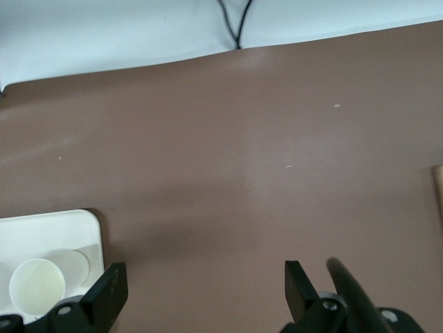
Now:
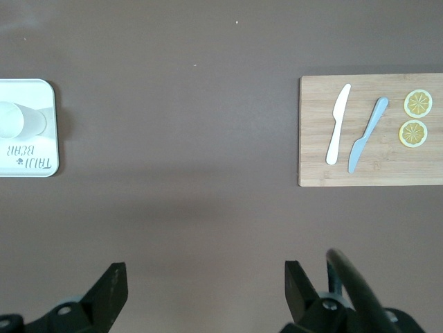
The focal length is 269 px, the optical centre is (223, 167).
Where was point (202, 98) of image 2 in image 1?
[304, 209]
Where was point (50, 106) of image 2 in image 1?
[95, 243]
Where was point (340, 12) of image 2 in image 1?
out of view
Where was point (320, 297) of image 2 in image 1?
on the gripper
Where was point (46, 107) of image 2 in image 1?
[89, 245]
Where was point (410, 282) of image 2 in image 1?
out of view
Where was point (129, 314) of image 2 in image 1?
out of view
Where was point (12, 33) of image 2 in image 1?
[43, 154]
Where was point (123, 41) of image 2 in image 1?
[188, 146]
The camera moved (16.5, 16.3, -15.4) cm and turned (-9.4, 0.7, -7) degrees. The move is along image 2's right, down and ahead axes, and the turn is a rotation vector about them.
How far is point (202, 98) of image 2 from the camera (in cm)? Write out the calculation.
In image 1: (304, 209)
Lens distortion: small
Without the rotation = (304, 209) rotated by (9.4, -0.7, 7) degrees = (296, 174)
Parallax in x = 296 − 202 = 94 px
Pixels from centre = 296 − 223 = 73 px
Depth = (focal length × move right − pixels from centre × move ahead) / parallax = (269 × 16.5 − 73 × (-15.4)) / 94 = (4438.5 − (-1124.2)) / 94 = 5562.7 / 94 = 59.2 cm
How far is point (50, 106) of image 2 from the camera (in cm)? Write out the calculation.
In image 1: (95, 243)
Lens distortion: small
Without the rotation = (95, 243) rotated by (9.4, -0.7, 7) degrees = (89, 182)
Parallax in y = 182 − 106 = 76 px
Pixels from centre = 182 − 167 = 15 px
Depth = (focal length × move down − pixels from centre × move ahead) / parallax = (269 × 16.3 − 15 × (-15.4)) / 76 = (4384.7 − (-231)) / 76 = 4615.7 / 76 = 60.7 cm
